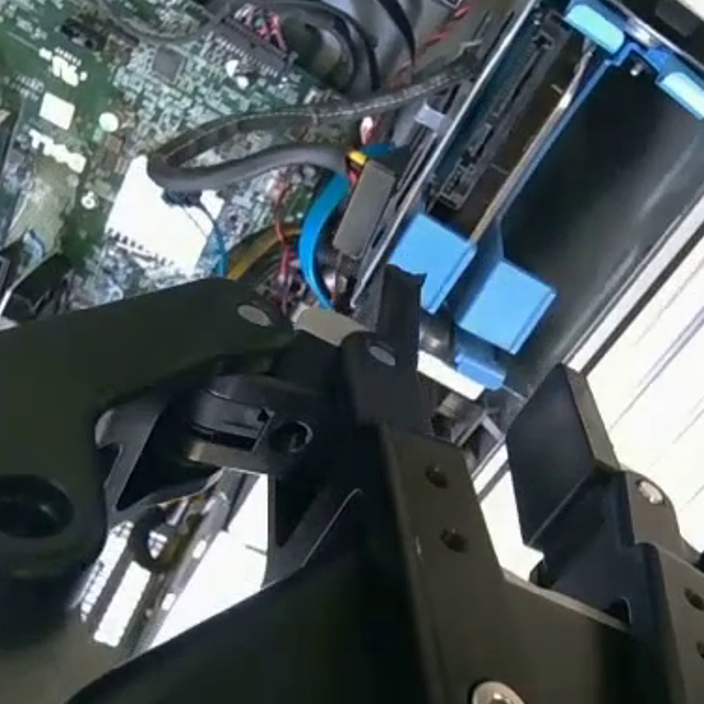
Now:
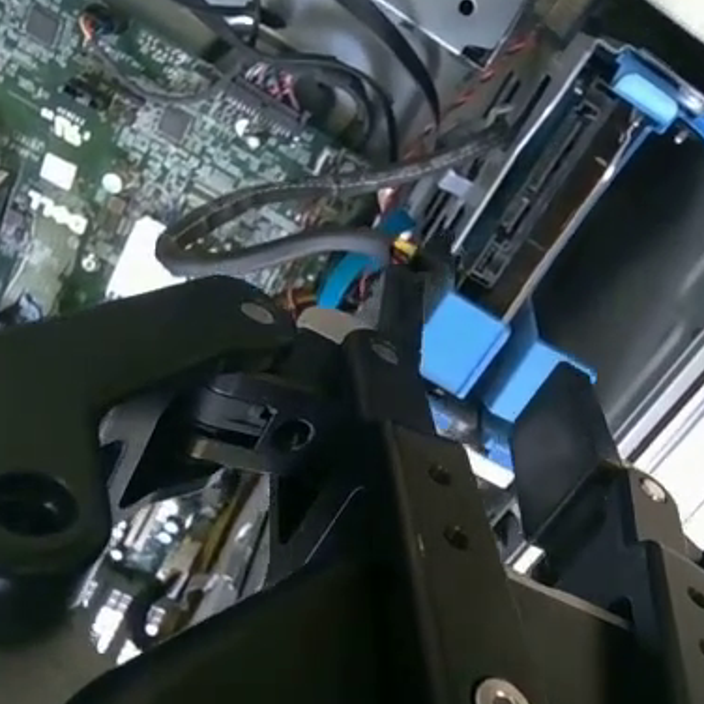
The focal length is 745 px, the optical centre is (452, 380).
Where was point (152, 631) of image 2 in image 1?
[154, 554]
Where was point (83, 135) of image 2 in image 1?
[80, 75]
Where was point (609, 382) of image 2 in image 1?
[571, 304]
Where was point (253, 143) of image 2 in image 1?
[243, 83]
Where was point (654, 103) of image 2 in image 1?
[603, 34]
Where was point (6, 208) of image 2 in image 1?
[8, 146]
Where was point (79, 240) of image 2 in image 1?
[78, 178]
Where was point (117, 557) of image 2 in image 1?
hidden
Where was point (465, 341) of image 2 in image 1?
[434, 259]
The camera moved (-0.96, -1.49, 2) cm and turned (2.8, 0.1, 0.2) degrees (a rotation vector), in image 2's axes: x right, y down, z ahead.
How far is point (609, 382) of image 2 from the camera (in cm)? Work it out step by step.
Match in image 1: (571, 304)
Lens distortion: small
Corrected for the turn = (571, 304) rotated by (-2.8, -0.1, -0.2) degrees = (569, 340)
Parallax in y = 340 - 382 = -42 px
Pixels from centre = 340 - 380 = -40 px
Depth = (focal length * move down - pixels from centre * move ahead) / parallax = (745 * (-1.49) - (-40) * 2) / (-42) = (-1110.05 - (-80)) / (-42) = -1030.05 / (-42) = 24.5 cm
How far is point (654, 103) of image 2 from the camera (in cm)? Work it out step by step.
Match in image 1: (603, 34)
Lens distortion: small
Corrected for the turn = (603, 34) rotated by (-2.8, -0.1, -0.2) degrees = (597, 77)
Parallax in x = 597 - 654 = -57 px
Pixels from centre = 597 - 452 = 145 px
Depth = (focal length * move right - pixels from centre * move ahead) / parallax = (745 * (-0.96) - 145 * 2) / (-57) = (-715.2 - 290) / (-57) = -1005.2 / (-57) = 17.6 cm
